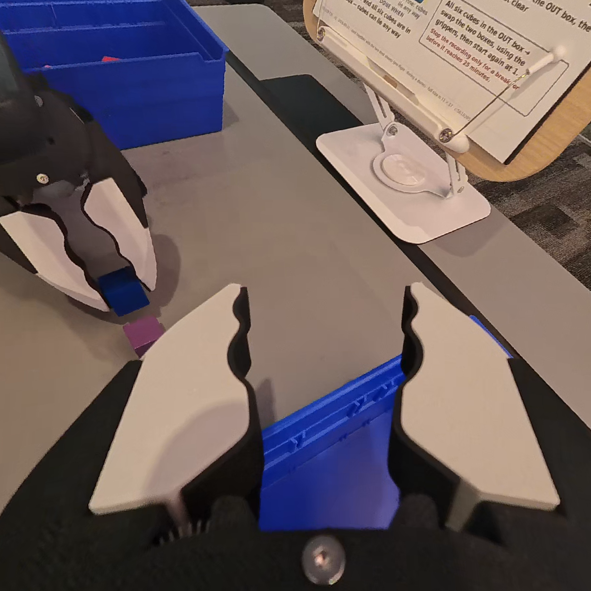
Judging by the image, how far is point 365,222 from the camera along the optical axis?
44.0cm

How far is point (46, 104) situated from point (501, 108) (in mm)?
319

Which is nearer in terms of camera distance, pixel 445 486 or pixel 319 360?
pixel 445 486

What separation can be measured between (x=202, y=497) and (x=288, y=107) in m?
0.59

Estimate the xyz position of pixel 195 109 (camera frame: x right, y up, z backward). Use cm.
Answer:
(-11.9, 22.8, -46.9)

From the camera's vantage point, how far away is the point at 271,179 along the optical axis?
46.7 centimetres

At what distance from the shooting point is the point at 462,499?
0.197 feet

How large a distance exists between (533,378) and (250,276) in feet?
1.04

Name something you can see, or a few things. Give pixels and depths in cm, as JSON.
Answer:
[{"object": "blue plastic bin", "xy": [332, 463], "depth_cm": 27.9}]

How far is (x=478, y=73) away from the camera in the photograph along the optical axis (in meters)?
0.29

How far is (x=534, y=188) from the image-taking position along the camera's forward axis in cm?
178.0

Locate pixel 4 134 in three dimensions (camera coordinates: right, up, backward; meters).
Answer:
(-0.117, 0.065, -0.162)

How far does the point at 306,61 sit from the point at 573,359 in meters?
0.63

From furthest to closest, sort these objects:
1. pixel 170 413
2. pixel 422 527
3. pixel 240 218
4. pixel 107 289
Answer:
pixel 240 218 > pixel 107 289 > pixel 170 413 > pixel 422 527

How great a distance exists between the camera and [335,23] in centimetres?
39.3

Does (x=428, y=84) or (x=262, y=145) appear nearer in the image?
(x=428, y=84)

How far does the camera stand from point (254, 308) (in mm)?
356

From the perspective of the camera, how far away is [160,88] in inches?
16.83
